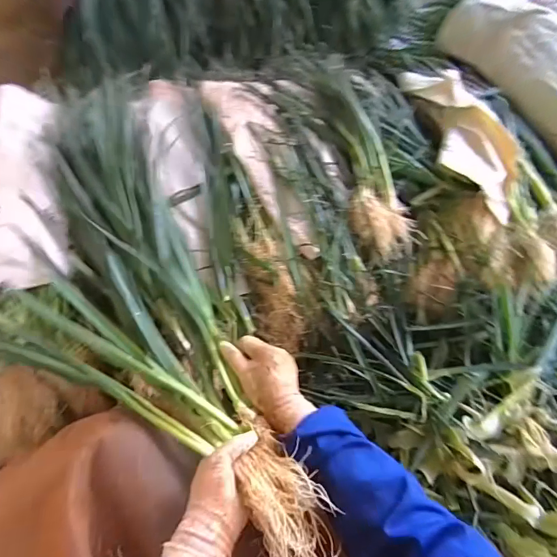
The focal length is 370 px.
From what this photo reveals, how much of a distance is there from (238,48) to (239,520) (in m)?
1.354

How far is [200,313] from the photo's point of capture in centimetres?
55.7

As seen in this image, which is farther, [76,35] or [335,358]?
[76,35]

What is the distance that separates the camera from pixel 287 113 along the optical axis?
0.858 metres

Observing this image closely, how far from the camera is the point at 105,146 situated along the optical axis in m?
0.705

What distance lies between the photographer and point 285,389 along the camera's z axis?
47.7 cm

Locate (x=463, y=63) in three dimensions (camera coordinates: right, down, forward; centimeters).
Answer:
(51.5, -59.8, 104.0)

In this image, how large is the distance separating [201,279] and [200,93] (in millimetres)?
494

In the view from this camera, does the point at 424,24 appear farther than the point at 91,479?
Yes

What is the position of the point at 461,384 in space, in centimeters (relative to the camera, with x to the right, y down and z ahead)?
(31.0, 18.0, 63.6)

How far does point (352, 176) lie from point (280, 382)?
1.522 feet

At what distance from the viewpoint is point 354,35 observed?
1.260 metres

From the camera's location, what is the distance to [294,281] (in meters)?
0.652

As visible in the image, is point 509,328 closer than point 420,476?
No

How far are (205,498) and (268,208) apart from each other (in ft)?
1.562

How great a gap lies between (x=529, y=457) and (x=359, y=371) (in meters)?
0.274

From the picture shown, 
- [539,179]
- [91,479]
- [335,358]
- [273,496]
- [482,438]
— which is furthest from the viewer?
[539,179]

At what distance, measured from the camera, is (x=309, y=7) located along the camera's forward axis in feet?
4.008

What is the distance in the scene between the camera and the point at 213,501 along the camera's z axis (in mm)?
388

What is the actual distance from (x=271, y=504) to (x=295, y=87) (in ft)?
2.854

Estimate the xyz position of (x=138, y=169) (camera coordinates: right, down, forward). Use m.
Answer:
(-0.266, -0.207, 0.710)

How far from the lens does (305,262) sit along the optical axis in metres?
0.672

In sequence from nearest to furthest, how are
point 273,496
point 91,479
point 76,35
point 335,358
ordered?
point 273,496, point 91,479, point 335,358, point 76,35
